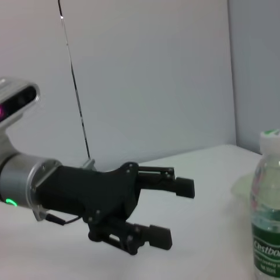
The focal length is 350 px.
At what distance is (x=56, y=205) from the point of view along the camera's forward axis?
0.375m

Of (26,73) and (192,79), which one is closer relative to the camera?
(26,73)

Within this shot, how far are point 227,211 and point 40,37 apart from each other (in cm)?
53.4

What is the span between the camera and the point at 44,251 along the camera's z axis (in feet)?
1.778

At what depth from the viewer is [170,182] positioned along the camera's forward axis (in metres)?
0.402

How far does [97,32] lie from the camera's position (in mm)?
809

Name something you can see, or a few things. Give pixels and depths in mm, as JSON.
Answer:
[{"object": "bottle", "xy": [279, 221], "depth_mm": 353}]

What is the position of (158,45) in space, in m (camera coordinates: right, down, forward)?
(0.044, -0.227, 0.854)

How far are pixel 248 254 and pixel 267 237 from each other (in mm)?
110

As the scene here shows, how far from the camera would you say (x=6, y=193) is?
390mm

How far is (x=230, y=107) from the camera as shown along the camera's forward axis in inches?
37.17

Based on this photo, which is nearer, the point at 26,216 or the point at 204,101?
the point at 26,216

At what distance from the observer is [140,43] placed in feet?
2.760

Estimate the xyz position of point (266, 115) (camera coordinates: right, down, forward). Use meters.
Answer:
(0.292, -0.057, 0.817)

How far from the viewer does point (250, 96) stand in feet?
2.840

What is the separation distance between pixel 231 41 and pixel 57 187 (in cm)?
68.3

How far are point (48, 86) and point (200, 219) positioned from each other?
464 mm

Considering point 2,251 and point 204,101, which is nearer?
point 2,251
